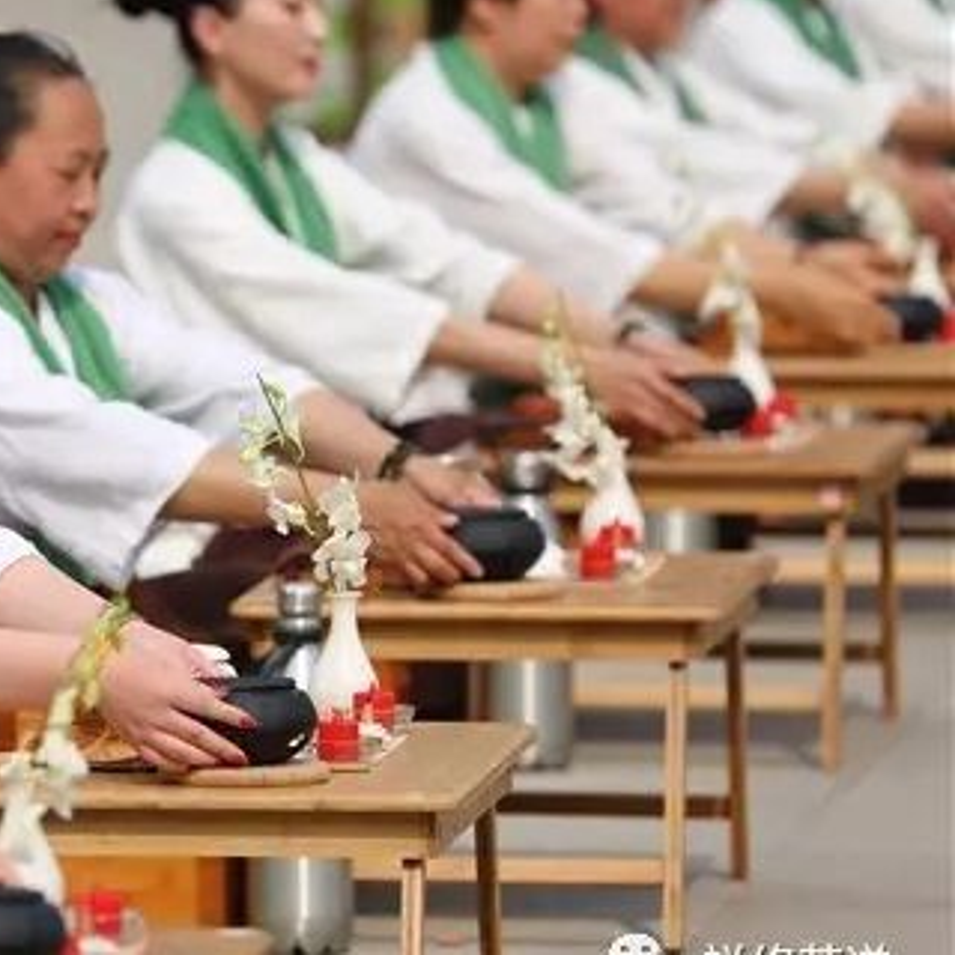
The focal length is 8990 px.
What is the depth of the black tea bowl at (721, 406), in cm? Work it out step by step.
Opposite edges: (676, 380), (755, 411)
Actual size ≈ 13.1 cm
Size in pixels = √((755 - 676)² + (411 - 380)²) = 85 px
Distance = focal length × actual size / size in pixels = 8990 × 13.1 / 85 = 1385.5 cm
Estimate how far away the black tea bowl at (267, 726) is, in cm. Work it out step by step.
Opposite edges: (202, 722), (317, 722)
Actual size ≈ 11.9 cm
Size in pixels = 317 - 202 = 115 px
Distance = focal length × actual size / size in pixels = 8990 × 11.9 / 115 = 930.3 cm
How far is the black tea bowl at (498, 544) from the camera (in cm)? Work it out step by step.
Opposite edges: (451, 534), (545, 534)
Actual size ≈ 12.1 cm
Size in pixels = 545 - 451 = 94 px
Distance = focal length × actual size / size in pixels = 8990 × 12.1 / 94 = 1157.2 cm
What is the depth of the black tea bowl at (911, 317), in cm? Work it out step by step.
Opposite edges: (889, 310), (945, 310)
Actual size ≈ 9.9 cm
Size in pixels = 945 - 889 = 56 px
Distance = focal length × actual size / size in pixels = 8990 × 9.9 / 56 = 1589.3 cm
